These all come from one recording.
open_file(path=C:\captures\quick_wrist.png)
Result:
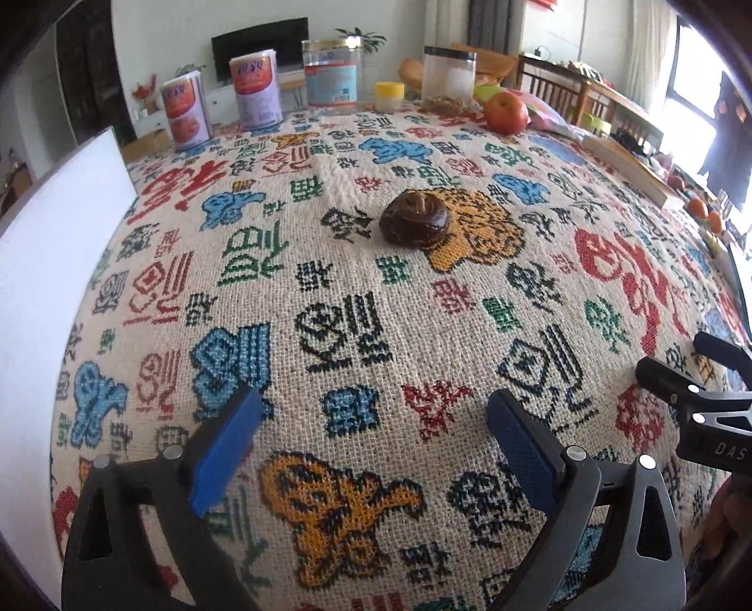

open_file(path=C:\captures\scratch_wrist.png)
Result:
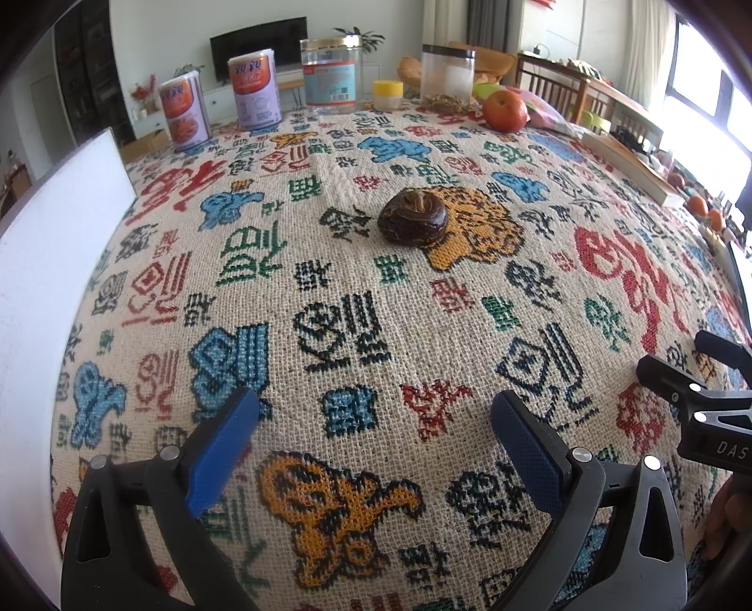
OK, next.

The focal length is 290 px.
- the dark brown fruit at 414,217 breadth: 1.6 inches
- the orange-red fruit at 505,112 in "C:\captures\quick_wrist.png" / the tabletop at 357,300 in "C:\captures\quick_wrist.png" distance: 14.0 inches
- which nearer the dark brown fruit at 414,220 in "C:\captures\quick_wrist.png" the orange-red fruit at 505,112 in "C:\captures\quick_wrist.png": the dark brown fruit
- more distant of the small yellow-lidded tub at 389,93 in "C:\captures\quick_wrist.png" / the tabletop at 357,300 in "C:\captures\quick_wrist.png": the small yellow-lidded tub
